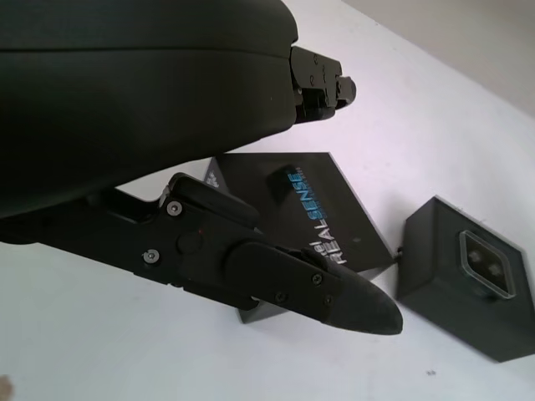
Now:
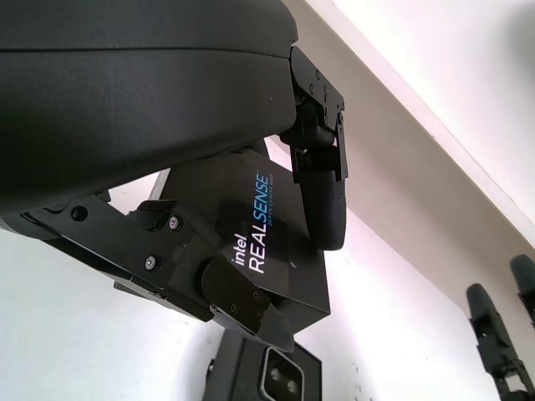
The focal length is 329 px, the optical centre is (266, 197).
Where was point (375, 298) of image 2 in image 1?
out of view
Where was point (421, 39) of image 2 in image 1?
out of view
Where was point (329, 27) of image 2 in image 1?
out of view
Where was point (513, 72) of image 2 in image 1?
out of view
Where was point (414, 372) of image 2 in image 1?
out of view
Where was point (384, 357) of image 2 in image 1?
out of view
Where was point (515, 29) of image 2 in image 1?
out of view
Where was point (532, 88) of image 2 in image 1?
out of view
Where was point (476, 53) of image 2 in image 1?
out of view
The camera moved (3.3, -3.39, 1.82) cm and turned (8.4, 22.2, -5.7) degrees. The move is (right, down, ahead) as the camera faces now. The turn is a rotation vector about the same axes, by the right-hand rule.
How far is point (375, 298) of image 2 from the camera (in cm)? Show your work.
Same point in image 1: out of view, so can't triangulate
Depth ≈ 45.1 cm
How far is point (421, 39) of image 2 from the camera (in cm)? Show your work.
Same point in image 1: out of view, so can't triangulate
Depth ≈ 48.2 cm
